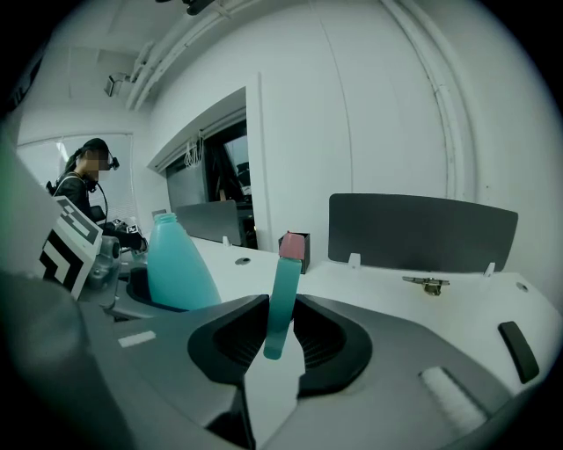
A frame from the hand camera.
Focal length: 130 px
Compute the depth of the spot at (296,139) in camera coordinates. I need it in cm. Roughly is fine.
Roughly 60 cm.
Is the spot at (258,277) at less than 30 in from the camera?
Yep.
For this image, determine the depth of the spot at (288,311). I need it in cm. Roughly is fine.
Its depth is about 9 cm.
